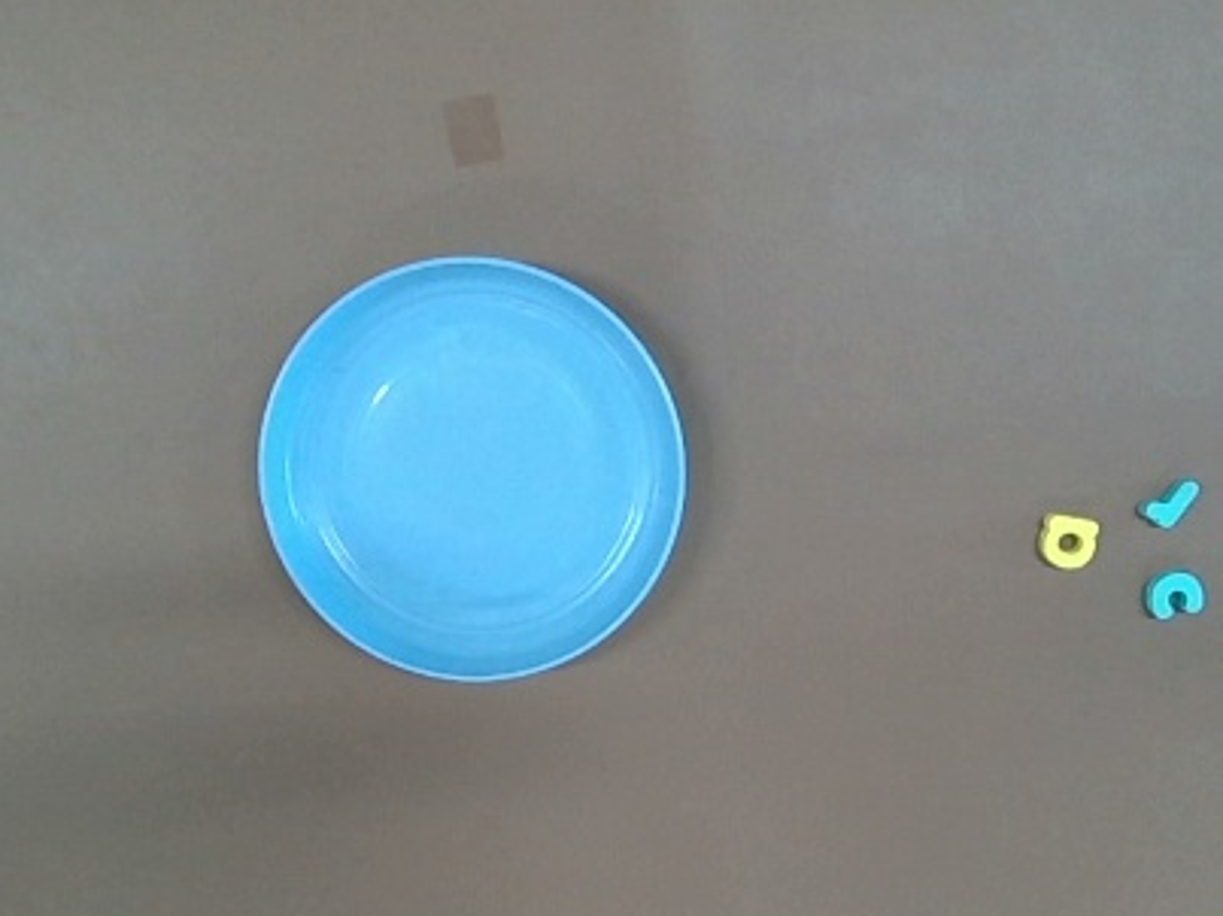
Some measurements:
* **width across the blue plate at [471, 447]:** 19.7 centimeters
